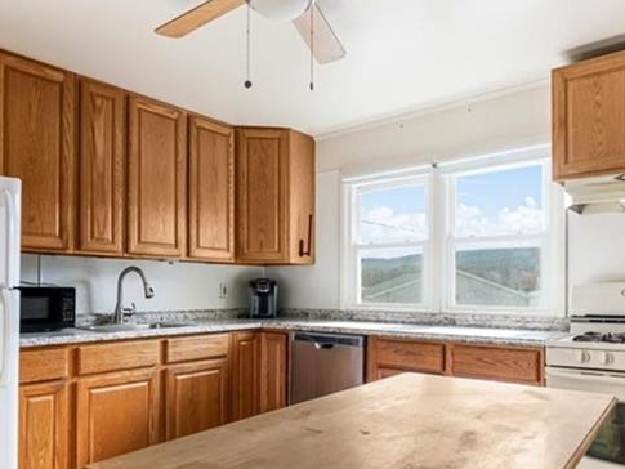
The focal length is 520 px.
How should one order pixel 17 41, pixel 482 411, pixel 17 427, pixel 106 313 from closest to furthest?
pixel 482 411
pixel 17 427
pixel 17 41
pixel 106 313

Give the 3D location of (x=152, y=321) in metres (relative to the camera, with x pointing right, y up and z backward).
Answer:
(-1.18, -0.67, -3.78)

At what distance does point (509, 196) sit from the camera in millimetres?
3422

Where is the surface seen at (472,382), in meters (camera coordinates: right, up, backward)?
(0.55, -0.51, -1.70)

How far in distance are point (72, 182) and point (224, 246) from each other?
1.20 metres

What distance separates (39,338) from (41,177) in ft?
2.99

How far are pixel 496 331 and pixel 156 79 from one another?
2535 millimetres

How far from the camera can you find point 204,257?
3.80 m

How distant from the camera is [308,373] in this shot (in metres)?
3.37

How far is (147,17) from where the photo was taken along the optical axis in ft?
8.38

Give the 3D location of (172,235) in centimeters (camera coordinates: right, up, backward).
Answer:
(-96, -3, -360)

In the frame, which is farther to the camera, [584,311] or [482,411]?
[584,311]

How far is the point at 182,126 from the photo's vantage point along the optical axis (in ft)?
12.3

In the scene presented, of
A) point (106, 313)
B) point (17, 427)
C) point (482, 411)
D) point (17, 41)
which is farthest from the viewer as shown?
point (106, 313)

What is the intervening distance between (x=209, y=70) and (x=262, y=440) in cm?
251

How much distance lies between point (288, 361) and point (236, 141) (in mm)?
1773

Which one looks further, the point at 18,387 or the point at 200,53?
the point at 200,53

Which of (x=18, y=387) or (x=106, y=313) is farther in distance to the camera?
(x=106, y=313)

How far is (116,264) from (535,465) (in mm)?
3284

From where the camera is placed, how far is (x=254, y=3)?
6.17ft

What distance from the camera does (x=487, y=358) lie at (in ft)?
8.70

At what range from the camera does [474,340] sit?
2.67m

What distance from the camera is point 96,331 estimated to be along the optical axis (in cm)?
297
